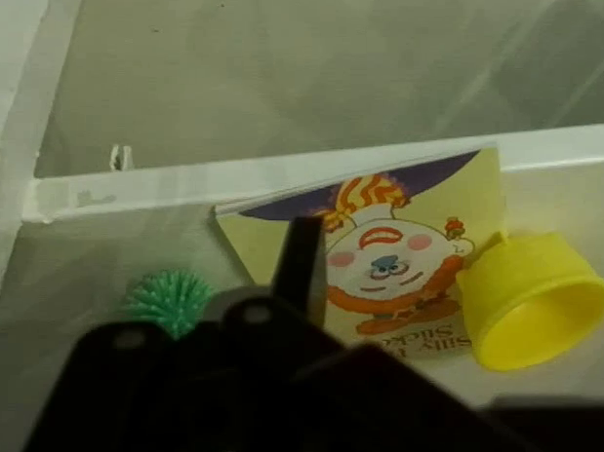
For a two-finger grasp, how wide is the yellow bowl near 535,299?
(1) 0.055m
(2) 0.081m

(1)

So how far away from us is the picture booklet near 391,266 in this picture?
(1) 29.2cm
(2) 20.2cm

(1)

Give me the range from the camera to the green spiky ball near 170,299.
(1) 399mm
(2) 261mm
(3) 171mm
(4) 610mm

(2)

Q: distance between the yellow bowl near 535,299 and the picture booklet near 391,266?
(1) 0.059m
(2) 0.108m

(1)

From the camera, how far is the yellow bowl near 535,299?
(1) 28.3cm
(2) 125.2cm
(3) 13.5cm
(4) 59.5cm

(1)

